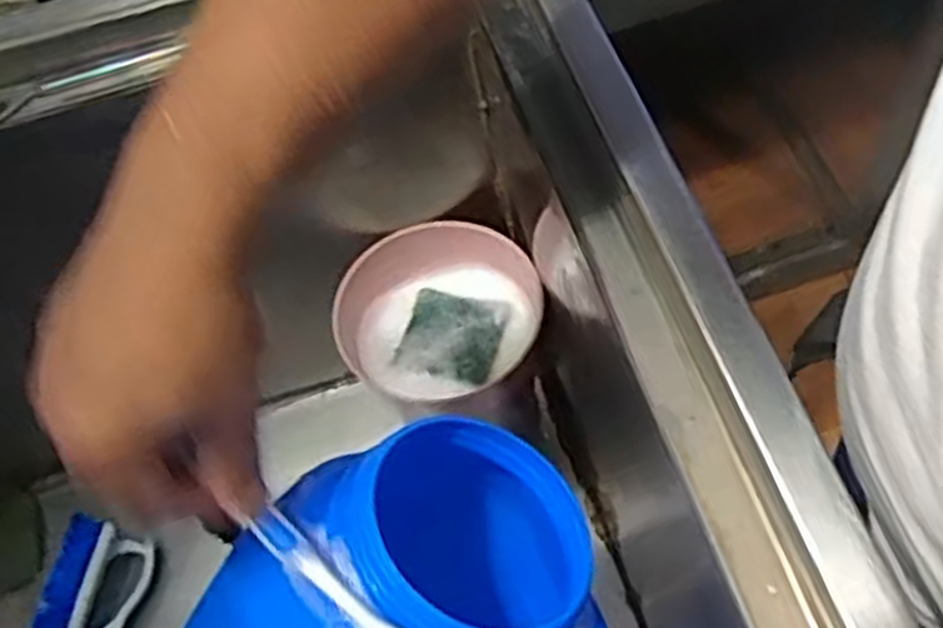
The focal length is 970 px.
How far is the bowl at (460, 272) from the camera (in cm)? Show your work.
Edge pixels: (331, 312), (543, 312)
Actual span ≈ 16.0 cm
Span in pixels = 543 - 331 = 212 px
Depth = focal length × actual span / span in pixels = 970 × 16.0 / 212 = 73.2 cm
